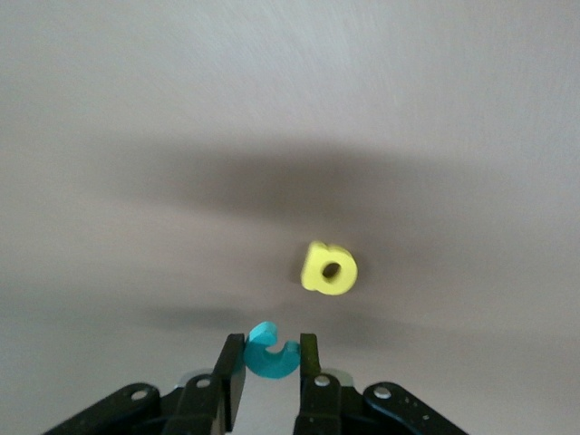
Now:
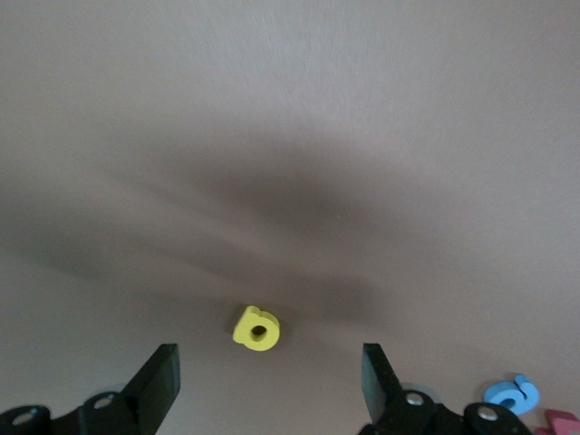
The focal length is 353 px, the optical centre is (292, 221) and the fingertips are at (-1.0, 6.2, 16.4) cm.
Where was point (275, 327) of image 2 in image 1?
[350, 261]
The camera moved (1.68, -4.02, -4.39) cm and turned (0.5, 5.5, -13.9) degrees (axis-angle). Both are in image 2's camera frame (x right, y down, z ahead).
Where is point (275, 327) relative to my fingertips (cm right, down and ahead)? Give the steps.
Same point in image 1: (350, 261)
Lens distortion: small
Corrected for the turn = (350, 261) rotated by (-0.5, -5.5, 13.9) degrees = (304, 272)
Disparity in y = 272 − 327 = -55 px
Pixels from centre = 272 − 221 = 51 px
Depth = (focal length × move down − pixels from centre × move ahead) / disparity = (353 × (-4.02) − 51 × (-4.39)) / (-55) = (-1419.06 − (-223.89)) / (-55) = -1195.17 / (-55) = 21.7 cm
Right of the camera = (x − centre x) × depth / focal length = (275 − 292) × 21.7 / 353 = -1.0 cm
Down from the camera = (y − centre y) × depth / focal length = (327 − 221) × 21.7 / 353 = 6.5 cm
Offset = (right, down, depth) − fingertips = (-1.0, 6.5, 21.7) − (-1.0, 6.2, 16.4) = (0.0, 0.3, 5.3) cm
If I closed now, would that point be between the fingertips? no
